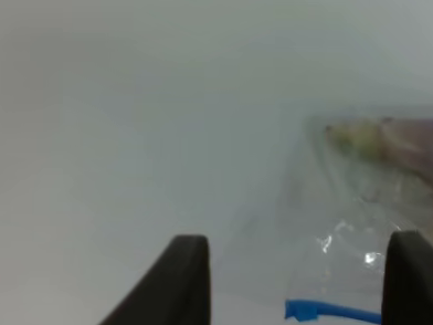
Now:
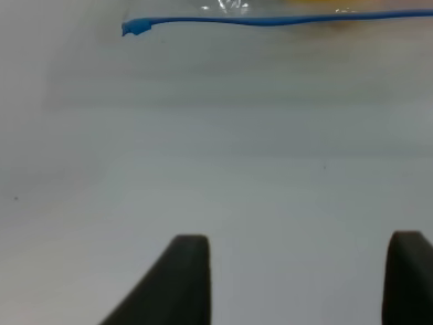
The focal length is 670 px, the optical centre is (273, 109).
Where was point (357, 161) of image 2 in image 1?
out of view
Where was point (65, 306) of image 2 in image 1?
out of view
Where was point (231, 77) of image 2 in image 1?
out of view
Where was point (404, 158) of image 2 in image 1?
out of view
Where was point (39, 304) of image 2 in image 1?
out of view
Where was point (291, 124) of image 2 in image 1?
out of view
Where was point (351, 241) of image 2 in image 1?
out of view
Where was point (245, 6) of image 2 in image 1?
hidden
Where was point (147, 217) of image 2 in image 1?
out of view
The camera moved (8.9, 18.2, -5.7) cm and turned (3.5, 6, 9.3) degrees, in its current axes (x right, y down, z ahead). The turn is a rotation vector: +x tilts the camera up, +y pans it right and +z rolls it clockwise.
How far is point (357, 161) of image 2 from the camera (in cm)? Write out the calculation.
Same point in image 1: out of view, so can't triangulate
Estimated depth ~ 38.3 cm
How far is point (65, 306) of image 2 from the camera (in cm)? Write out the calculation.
Same point in image 1: out of view, so can't triangulate
Estimated depth ~ 32.0 cm
